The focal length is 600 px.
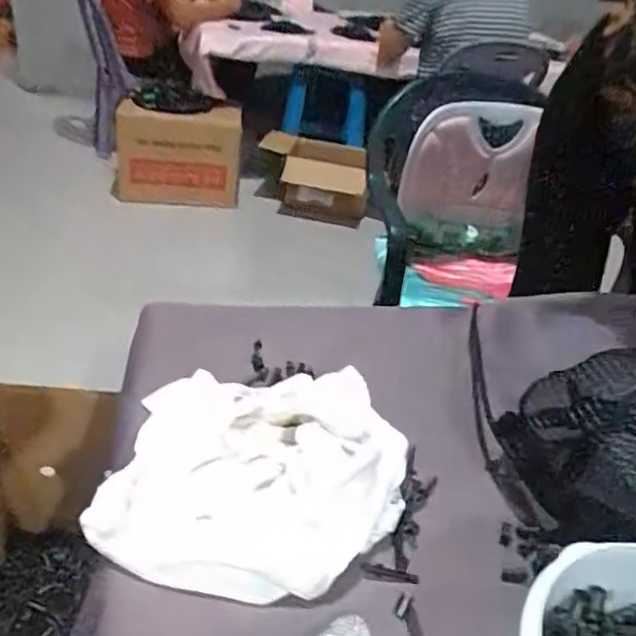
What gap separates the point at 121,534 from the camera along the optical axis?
38.3cm

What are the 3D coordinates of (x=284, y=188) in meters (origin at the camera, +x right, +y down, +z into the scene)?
(-0.120, -0.460, 2.131)

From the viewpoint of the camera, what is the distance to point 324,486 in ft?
1.305

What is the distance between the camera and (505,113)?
1004mm

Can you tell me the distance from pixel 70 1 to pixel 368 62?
111.3 cm

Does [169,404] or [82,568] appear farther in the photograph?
[82,568]

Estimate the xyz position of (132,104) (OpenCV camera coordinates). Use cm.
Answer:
(-61.6, -71.1, 199.8)

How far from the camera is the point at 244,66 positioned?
189.3 centimetres

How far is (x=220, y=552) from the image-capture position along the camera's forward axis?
37.2 centimetres

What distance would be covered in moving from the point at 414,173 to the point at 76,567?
2.965 feet

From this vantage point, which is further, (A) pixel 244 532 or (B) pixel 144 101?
(B) pixel 144 101

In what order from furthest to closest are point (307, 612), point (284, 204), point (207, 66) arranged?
point (284, 204), point (207, 66), point (307, 612)

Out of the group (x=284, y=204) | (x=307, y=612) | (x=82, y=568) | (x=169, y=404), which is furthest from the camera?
(x=284, y=204)

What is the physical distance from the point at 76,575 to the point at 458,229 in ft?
2.748

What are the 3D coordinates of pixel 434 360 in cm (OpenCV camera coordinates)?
(12.1, 4.4, 62.1)

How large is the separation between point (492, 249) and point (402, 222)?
19.4cm

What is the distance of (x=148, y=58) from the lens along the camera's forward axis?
2.196m

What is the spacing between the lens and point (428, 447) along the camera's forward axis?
1.991 feet

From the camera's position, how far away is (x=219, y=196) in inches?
77.89

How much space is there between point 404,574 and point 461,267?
0.793 metres

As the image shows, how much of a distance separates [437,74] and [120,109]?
1.050 m

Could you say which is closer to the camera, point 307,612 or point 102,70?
point 307,612

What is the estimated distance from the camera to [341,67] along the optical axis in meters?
2.101
